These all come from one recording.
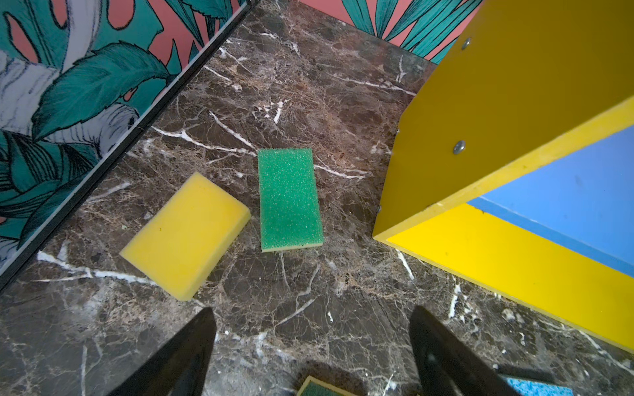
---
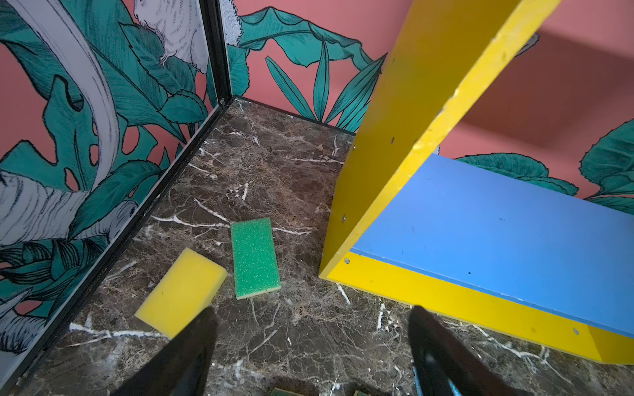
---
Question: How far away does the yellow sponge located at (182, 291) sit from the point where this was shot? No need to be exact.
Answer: 312 mm

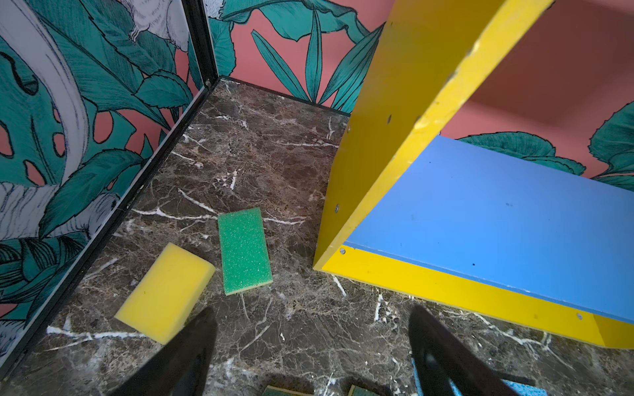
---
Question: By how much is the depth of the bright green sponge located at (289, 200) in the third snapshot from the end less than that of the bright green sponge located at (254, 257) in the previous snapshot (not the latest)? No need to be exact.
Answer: 107 mm

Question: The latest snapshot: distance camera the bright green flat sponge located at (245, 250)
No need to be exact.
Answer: 341 mm

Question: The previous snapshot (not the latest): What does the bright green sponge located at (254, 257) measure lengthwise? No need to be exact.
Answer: 115 mm

